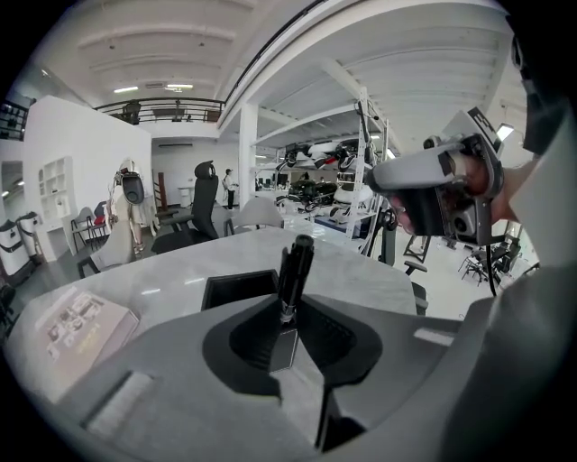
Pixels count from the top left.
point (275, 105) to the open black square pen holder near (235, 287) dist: 3.64 m
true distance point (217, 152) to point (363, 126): 5.44 m
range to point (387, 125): 1.01 m
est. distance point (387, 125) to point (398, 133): 3.00 m
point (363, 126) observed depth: 0.73 m
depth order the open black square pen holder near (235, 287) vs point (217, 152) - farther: point (217, 152)
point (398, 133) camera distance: 2.63 m
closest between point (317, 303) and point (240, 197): point (317, 303)
